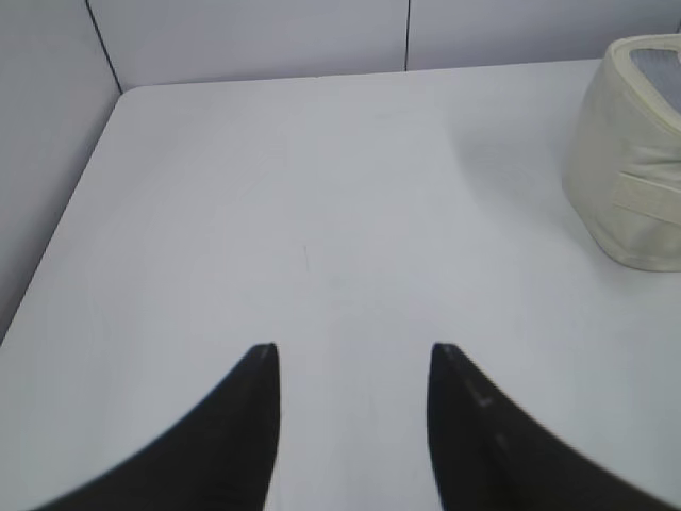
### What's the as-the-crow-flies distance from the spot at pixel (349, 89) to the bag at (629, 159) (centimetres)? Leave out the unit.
35.4

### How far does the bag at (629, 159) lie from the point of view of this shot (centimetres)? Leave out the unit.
39.4

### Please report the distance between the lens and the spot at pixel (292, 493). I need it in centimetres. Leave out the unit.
32.6

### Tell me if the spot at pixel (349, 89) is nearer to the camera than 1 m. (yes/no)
yes

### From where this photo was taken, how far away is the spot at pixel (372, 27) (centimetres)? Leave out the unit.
67.1

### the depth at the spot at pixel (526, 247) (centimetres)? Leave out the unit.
46.2

